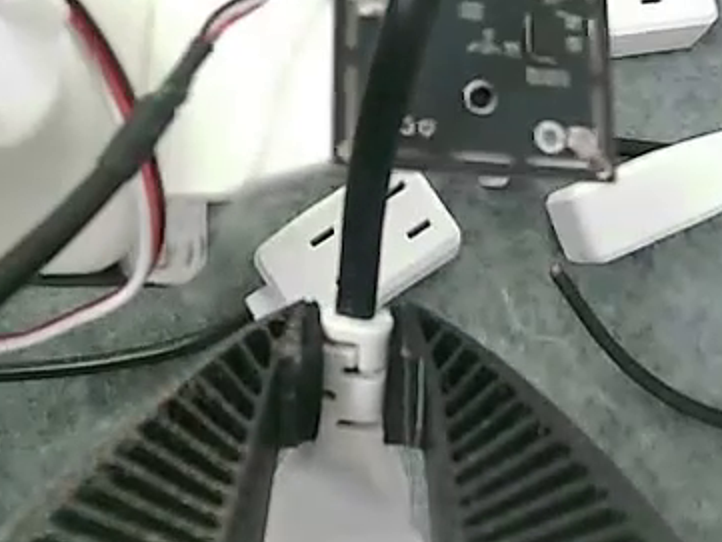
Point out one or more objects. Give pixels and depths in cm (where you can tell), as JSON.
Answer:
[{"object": "white double outlet block", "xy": [393, 231]}, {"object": "white two-prong plug", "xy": [343, 499], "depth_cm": 13.1}]

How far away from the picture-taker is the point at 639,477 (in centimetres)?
24.4

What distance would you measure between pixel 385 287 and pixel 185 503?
13.9 centimetres

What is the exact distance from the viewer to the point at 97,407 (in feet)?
0.785

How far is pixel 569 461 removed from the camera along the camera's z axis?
98mm

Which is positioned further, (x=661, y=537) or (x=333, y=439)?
(x=333, y=439)

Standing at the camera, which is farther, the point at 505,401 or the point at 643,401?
the point at 643,401

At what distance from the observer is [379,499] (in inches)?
5.16

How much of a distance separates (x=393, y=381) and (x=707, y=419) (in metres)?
0.155

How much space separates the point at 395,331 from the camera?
0.404ft

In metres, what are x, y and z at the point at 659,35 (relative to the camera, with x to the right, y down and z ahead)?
(0.086, -0.068, 0.253)

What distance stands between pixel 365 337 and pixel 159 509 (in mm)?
38

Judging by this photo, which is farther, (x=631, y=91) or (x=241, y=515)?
(x=631, y=91)

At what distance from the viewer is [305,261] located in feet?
0.753

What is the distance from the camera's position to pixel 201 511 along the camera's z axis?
0.305 ft

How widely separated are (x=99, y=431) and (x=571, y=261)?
0.439 feet

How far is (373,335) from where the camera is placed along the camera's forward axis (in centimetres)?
12.2

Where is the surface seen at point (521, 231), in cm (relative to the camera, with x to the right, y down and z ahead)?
(4.6, -1.1, 25.6)
